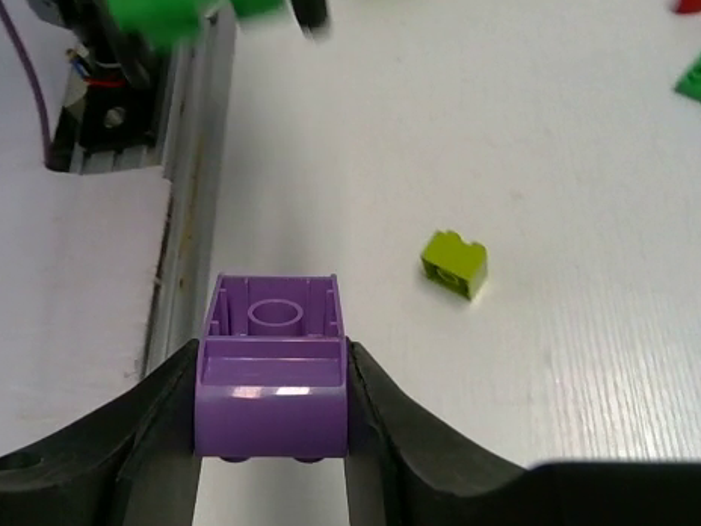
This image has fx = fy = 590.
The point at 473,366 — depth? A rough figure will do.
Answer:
Approximately 34 centimeters.
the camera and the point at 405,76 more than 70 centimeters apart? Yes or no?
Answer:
no
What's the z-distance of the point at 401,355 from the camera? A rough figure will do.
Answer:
The camera is 35 centimeters from the point at 401,355.
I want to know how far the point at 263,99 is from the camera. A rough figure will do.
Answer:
Depth: 46 centimeters.
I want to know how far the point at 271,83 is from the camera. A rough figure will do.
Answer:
46 centimeters or so.
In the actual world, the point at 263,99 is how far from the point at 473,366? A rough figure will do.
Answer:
That's roughly 26 centimeters.
